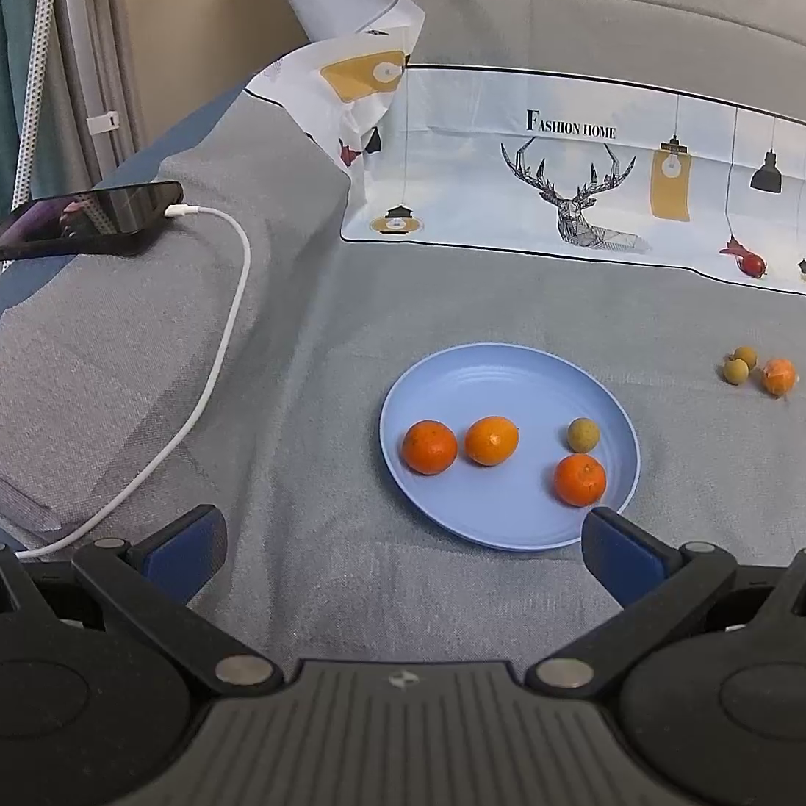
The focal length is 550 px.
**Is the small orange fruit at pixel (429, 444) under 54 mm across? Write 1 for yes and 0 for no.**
1

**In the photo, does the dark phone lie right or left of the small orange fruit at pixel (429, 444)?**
left

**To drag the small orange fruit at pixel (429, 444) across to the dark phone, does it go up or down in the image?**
up

